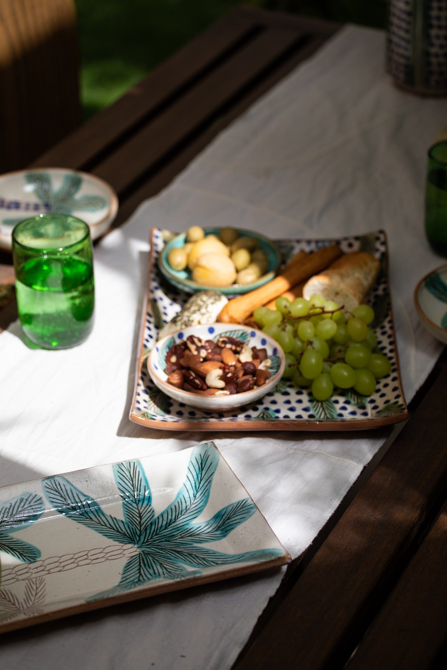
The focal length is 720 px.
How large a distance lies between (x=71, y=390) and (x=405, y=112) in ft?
3.64

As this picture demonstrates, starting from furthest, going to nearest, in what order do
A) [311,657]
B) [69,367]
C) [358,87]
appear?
1. [358,87]
2. [69,367]
3. [311,657]

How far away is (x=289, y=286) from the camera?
113 centimetres

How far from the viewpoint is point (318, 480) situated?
0.84 meters

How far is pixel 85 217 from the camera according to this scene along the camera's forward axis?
4.29 ft

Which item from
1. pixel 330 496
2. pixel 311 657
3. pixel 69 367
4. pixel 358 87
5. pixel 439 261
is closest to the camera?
pixel 311 657

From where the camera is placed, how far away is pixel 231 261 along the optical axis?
1.16 meters

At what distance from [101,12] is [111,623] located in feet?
11.9

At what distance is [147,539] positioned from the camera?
745 mm

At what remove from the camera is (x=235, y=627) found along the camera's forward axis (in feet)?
2.22

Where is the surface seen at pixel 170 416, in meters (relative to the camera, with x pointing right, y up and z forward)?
(-0.07, -0.10, 0.91)

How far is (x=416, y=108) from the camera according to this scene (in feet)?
5.55

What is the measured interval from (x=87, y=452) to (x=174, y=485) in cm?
15

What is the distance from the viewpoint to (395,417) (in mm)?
883

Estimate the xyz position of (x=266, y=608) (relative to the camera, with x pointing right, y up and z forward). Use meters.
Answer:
(0.04, -0.26, 0.70)

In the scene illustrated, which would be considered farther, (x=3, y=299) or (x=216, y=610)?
(x=3, y=299)

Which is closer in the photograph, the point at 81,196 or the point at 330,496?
the point at 330,496

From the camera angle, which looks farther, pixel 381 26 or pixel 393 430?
pixel 381 26

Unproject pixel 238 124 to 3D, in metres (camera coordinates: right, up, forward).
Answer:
(0.03, 0.47, 1.62)

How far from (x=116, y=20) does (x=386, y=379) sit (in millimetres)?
3222

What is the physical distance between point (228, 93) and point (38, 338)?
942 millimetres

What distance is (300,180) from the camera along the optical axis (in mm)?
1478

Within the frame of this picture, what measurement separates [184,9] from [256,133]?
2.46 metres
